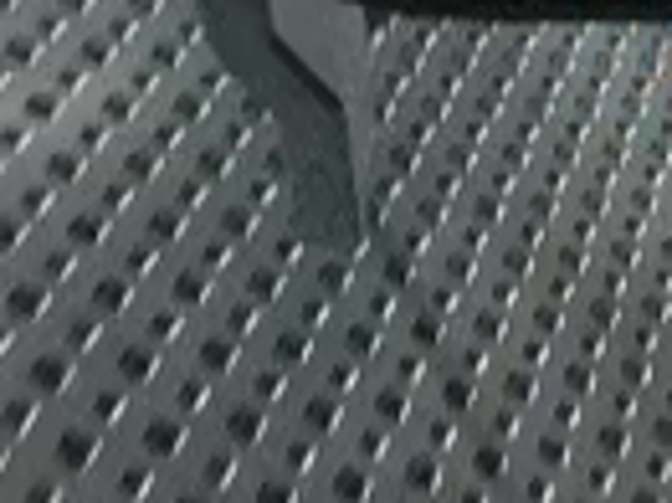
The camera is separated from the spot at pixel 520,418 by 0.398 metres.
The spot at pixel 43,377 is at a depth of 0.358 metres.
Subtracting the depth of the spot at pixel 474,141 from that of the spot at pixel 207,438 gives -0.105 metres.
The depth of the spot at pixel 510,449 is 0.390 metres.
